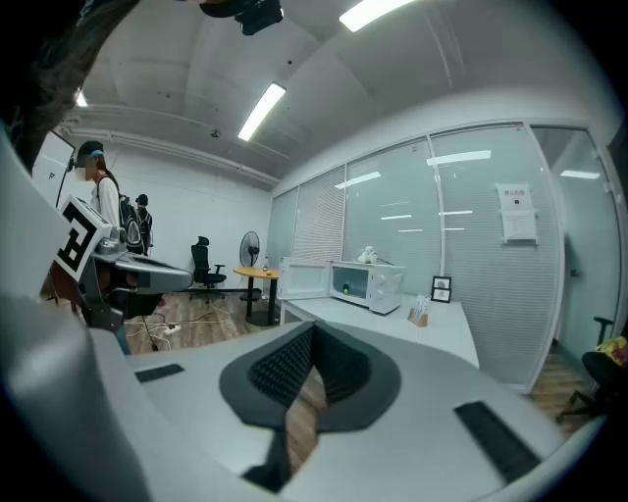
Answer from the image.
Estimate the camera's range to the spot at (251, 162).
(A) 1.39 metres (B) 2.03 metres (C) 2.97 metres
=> (C)
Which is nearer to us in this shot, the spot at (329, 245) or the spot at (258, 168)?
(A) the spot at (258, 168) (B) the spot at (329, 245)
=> (B)
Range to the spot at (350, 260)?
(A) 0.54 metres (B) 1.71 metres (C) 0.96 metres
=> (B)
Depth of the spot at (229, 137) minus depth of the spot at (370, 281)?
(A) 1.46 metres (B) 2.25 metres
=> (A)
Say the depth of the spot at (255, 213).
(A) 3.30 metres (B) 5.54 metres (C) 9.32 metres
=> (A)
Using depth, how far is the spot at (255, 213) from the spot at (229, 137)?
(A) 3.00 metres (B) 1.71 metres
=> (B)
